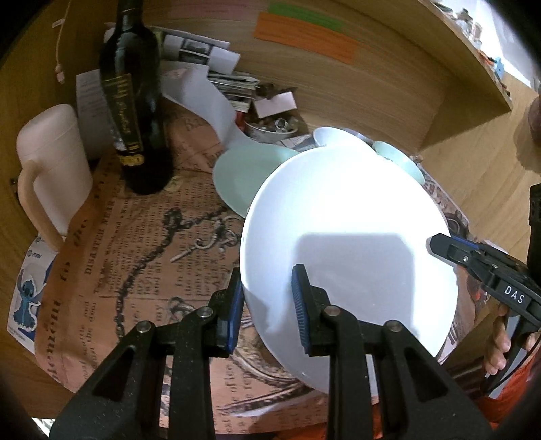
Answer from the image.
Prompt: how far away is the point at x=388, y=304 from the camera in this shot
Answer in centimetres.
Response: 13.0 centimetres

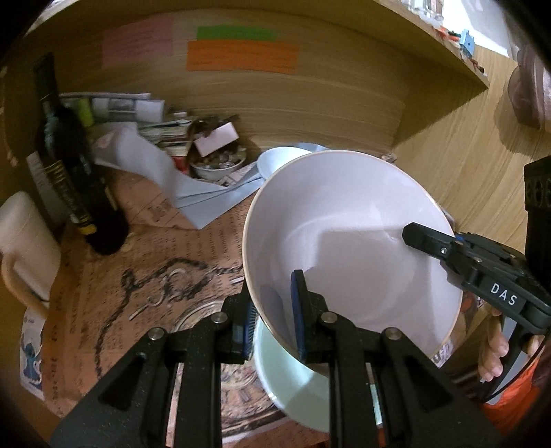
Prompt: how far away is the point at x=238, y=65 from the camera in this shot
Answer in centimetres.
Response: 30.3 centimetres

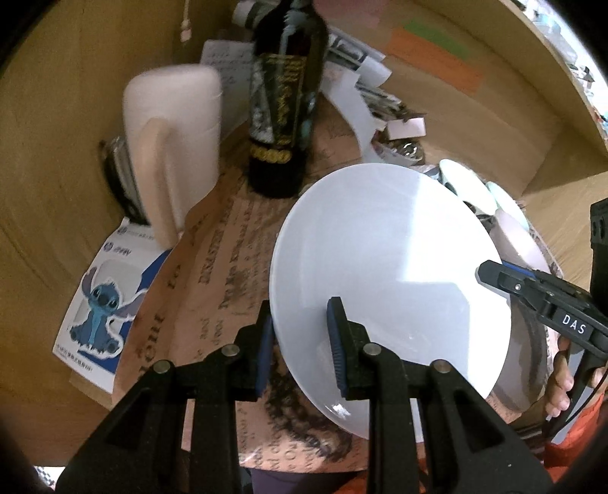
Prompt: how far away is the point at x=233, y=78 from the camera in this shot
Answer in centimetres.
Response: 21.2 centimetres

